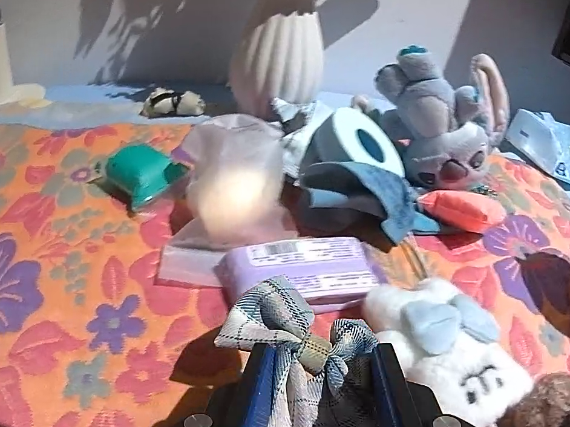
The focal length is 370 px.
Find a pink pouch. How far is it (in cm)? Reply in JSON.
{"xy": [461, 211], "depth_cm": 25.2}
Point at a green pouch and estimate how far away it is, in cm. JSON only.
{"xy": [136, 169], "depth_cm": 21.9}
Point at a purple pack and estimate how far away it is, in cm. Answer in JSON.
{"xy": [299, 272], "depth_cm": 19.2}
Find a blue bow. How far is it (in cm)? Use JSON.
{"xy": [432, 328], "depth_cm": 16.2}
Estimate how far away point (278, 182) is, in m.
0.221
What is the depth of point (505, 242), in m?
0.286
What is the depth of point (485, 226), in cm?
24.7
